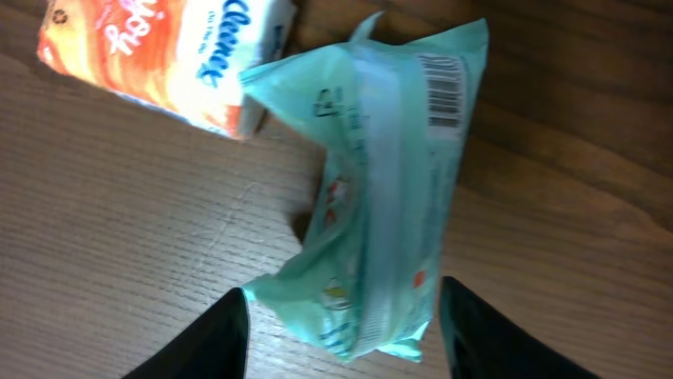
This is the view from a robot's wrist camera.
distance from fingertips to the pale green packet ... 5.9 cm
